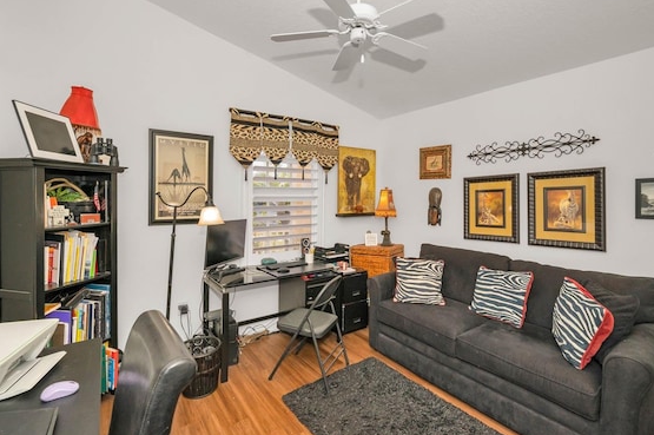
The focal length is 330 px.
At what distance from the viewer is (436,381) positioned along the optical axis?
259 centimetres

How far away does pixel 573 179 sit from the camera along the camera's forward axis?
9.08 ft

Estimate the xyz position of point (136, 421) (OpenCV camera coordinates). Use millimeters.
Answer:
(-439, 471, 762)

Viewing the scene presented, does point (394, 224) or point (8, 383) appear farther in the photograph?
point (394, 224)

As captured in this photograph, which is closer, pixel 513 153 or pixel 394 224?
pixel 513 153

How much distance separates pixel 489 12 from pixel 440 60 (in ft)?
2.29

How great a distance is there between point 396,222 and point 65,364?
379 centimetres

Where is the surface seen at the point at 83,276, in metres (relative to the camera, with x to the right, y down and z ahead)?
(-1.72, 0.42, 2.39)

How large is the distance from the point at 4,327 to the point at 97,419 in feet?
1.84

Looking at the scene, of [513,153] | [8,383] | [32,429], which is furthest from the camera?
[513,153]

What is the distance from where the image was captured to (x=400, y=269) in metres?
3.27

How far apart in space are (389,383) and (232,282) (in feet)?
5.12

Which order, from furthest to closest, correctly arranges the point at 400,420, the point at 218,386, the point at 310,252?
1. the point at 310,252
2. the point at 218,386
3. the point at 400,420

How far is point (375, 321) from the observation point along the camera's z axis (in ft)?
10.6

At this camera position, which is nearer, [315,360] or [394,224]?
[315,360]

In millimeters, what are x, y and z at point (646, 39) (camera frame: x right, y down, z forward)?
(2252, -1250, 2293)

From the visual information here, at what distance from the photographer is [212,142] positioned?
333 centimetres

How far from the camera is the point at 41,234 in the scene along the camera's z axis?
80.1 inches

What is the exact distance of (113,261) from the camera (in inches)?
99.4

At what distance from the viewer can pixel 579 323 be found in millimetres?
1993

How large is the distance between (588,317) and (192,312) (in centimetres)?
326

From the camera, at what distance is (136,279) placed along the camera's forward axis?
118 inches

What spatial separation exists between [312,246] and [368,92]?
6.34ft
